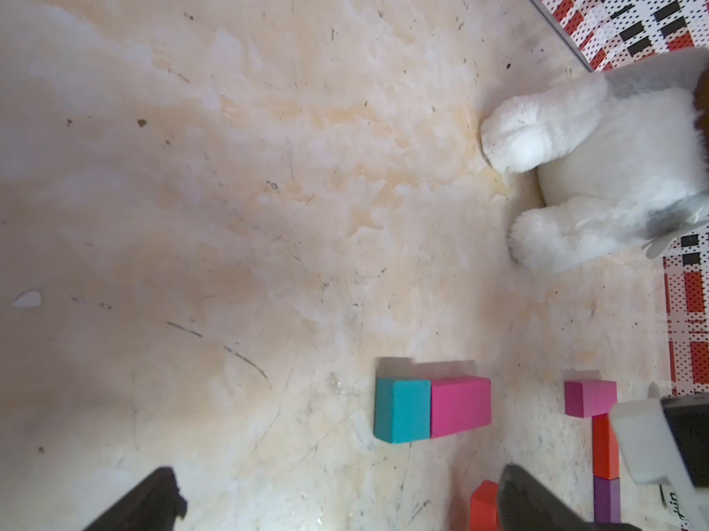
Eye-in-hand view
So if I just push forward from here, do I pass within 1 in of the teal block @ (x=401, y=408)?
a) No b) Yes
a
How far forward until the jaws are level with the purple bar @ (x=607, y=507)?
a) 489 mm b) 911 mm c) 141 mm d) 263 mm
c
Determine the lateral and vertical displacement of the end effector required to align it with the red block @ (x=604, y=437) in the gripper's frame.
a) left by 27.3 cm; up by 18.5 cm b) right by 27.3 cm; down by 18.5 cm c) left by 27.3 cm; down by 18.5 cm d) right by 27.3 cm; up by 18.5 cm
b
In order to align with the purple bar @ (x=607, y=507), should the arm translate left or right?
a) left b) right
b
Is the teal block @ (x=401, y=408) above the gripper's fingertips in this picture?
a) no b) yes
b
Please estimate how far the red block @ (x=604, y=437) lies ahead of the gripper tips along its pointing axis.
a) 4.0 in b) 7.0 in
b
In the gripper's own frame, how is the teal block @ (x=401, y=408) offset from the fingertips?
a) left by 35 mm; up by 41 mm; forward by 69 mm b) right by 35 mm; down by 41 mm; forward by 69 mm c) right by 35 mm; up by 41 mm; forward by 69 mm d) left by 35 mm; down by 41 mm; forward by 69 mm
b
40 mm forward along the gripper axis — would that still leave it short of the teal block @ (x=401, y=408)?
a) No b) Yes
b
